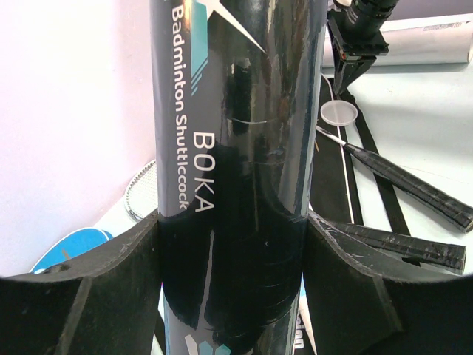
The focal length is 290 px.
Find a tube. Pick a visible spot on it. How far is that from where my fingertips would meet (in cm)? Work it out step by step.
Where the fingertips would meet: pixel (235, 214), depth ≈ 14.9 cm
Tube: pixel (237, 64), depth ≈ 8.4 cm
Ahead = object depth - fingertip depth = 8.4 - 14.9 = -6.5 cm
Right of the fingertips ≈ 0.1 cm
Down from the fingertips ≈ -5.1 cm
Total distance = sqrt(ahead^2 + right^2 + down^2) = sqrt((-6.5)^2 + 0.1^2 + (-5.1)^2) = 8.3 cm
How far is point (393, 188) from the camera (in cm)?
41.2
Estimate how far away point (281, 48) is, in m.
0.085
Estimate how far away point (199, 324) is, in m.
0.110
